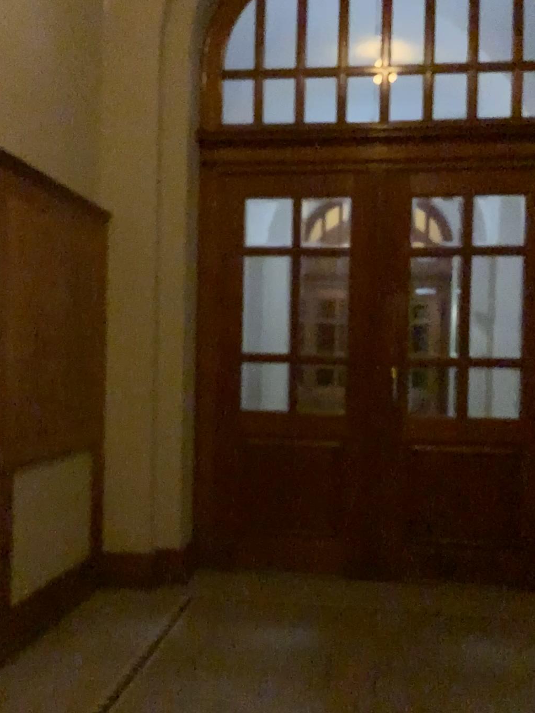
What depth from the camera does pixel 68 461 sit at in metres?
4.63

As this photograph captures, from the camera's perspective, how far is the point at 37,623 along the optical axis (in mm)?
4110

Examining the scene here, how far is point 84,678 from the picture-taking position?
138 inches

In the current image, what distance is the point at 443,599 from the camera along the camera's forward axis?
4863 millimetres

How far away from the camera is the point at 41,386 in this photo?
4141 mm

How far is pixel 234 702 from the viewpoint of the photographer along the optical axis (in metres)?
3.32

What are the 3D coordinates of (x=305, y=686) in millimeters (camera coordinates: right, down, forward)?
(158, 1373, 3506)

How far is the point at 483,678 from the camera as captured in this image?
366cm

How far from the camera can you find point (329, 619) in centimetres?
444

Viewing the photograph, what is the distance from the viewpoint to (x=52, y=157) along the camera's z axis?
4.37m
